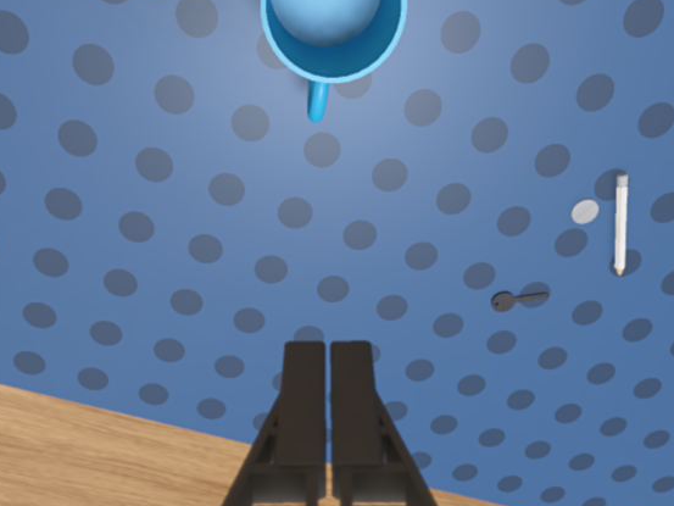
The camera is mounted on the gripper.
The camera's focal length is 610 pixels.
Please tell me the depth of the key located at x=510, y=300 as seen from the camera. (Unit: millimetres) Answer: About 567 mm.
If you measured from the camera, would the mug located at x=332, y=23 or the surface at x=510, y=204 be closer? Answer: The mug located at x=332, y=23.
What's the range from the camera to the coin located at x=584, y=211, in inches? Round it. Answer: About 21 in.
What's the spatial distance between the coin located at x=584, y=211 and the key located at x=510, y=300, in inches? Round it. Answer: About 4 in.
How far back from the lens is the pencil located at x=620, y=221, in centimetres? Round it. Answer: About 53 cm.
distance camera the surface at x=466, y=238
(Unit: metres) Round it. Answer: About 0.53 m.
